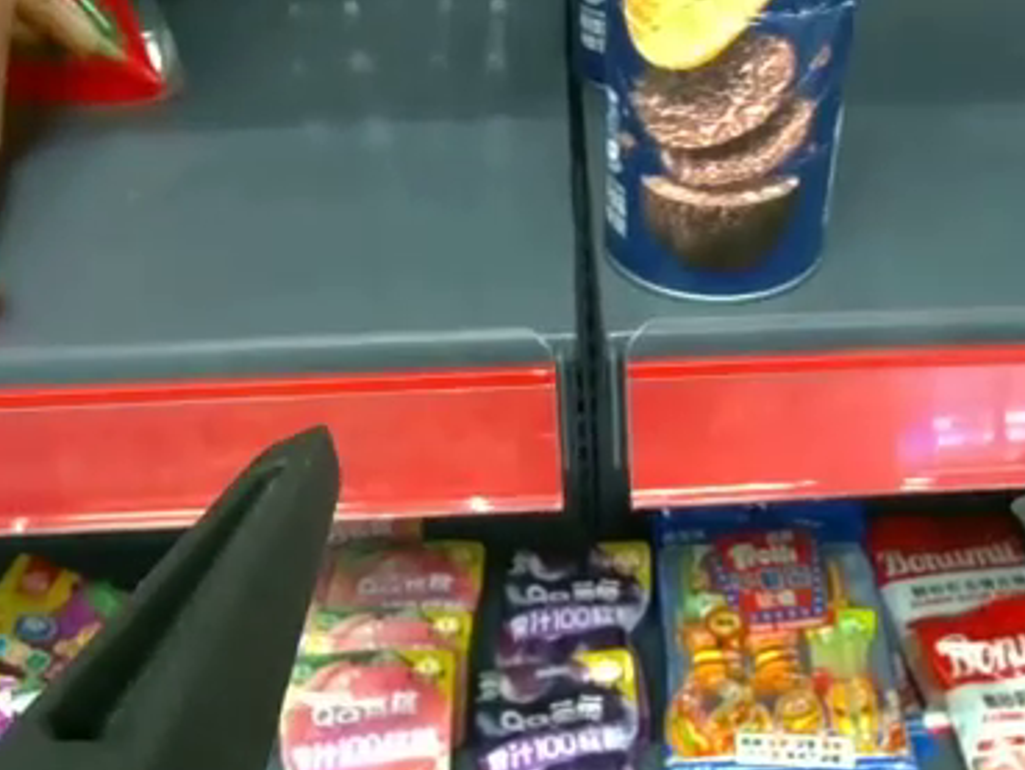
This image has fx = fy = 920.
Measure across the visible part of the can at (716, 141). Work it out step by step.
Physical span ≈ 5.9 cm
Edges: (604, 138), (834, 146)
Span in the image = √((834 − 604)² + (146 − 138)²) = 230 px
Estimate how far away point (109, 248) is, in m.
0.28
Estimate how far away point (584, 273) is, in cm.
27.0
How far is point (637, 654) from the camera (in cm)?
63.7
